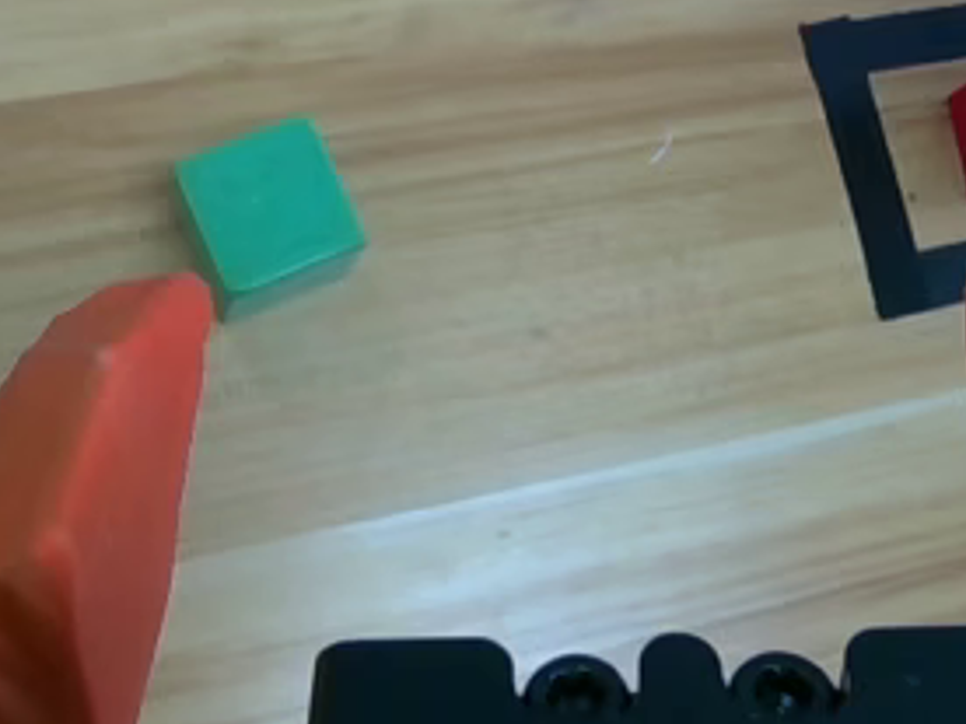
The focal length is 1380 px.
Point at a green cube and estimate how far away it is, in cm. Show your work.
Pixel: (274, 229)
Edge pixels: (196, 243), (340, 189)
Apparent span = √((340 - 196)² + (243 - 189)²) = 154 px
Physical span ≈ 4.1 cm
Distance = focal length × physical span / apparent span = 1380 × 4.1 / 154 = 36.7 cm
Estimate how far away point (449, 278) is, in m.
0.418
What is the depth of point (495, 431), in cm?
41.0
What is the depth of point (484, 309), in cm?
41.8
